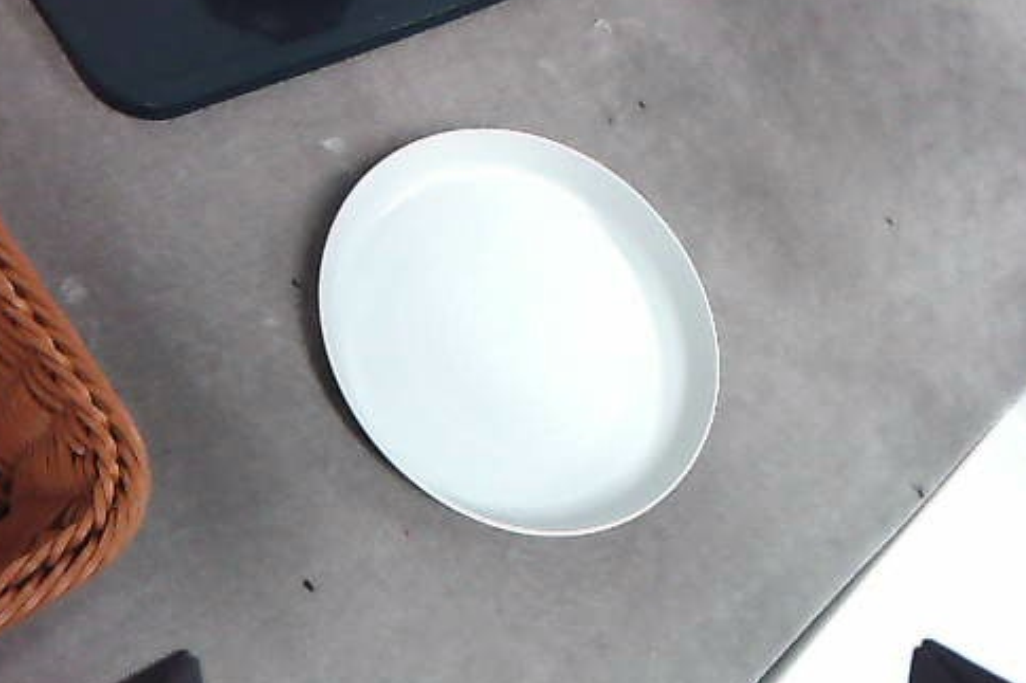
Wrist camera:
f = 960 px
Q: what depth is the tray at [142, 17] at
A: Close to 385 mm.
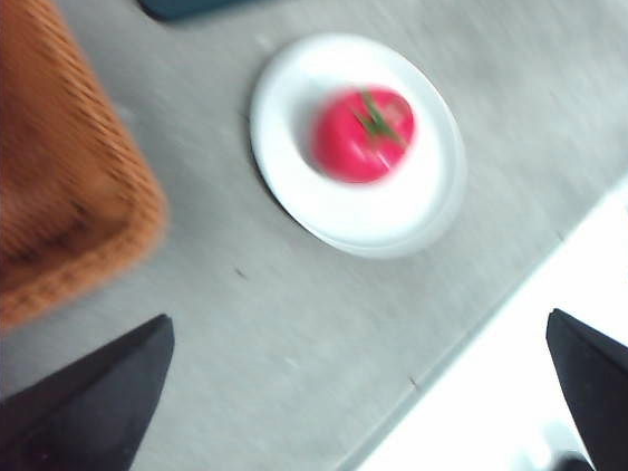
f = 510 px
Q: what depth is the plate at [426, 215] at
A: Close to 429 mm.
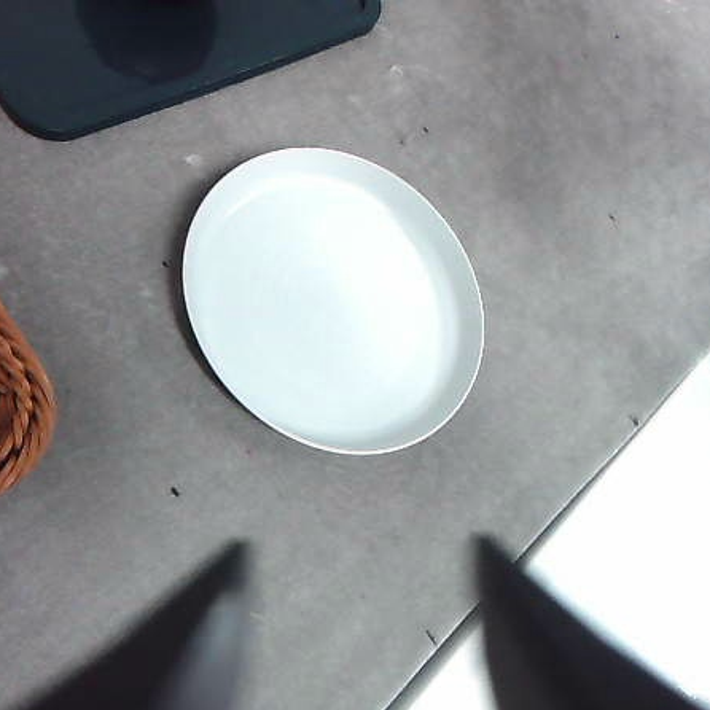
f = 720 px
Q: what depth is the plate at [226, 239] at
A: Close to 403 mm.
